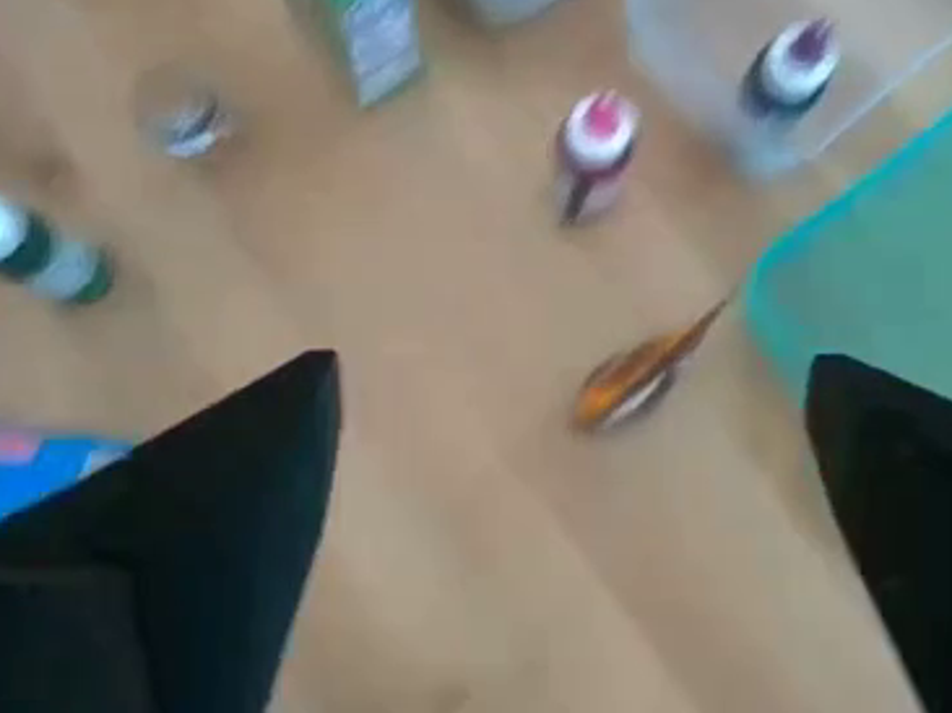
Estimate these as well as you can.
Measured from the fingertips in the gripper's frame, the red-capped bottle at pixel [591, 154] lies 2.6 cm to the right, 3.3 cm down and 25.1 cm forward.
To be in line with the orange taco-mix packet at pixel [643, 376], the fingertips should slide 5.2 cm to the right.
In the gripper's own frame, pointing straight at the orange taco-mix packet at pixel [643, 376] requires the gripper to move down.
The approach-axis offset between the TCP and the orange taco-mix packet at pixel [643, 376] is 23.9 cm.
